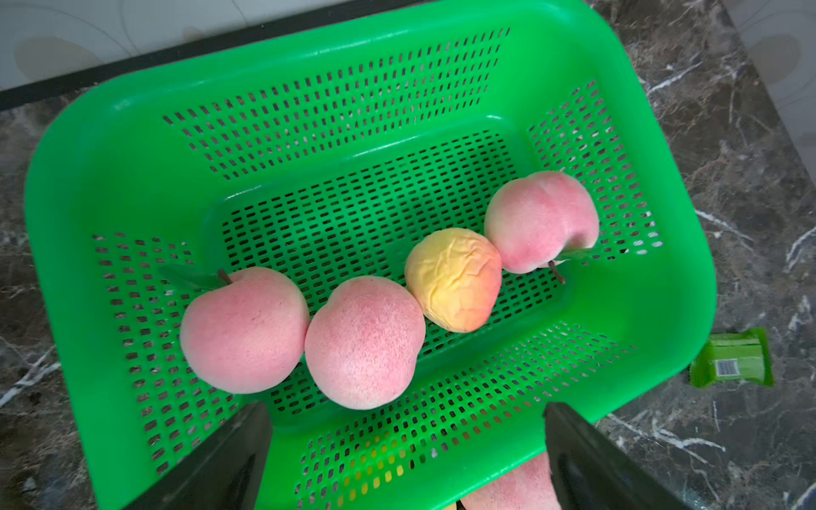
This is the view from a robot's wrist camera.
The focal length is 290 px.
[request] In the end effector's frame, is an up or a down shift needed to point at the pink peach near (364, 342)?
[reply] down
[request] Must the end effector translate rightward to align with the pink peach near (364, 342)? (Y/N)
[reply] N
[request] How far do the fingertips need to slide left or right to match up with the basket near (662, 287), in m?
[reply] 0.188m right
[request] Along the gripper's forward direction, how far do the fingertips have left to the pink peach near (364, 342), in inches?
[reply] 2.7in
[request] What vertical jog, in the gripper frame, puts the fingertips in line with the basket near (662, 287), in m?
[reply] 0.027m down
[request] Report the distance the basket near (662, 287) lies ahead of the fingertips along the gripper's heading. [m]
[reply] 0.113m
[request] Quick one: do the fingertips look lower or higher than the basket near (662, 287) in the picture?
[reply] lower
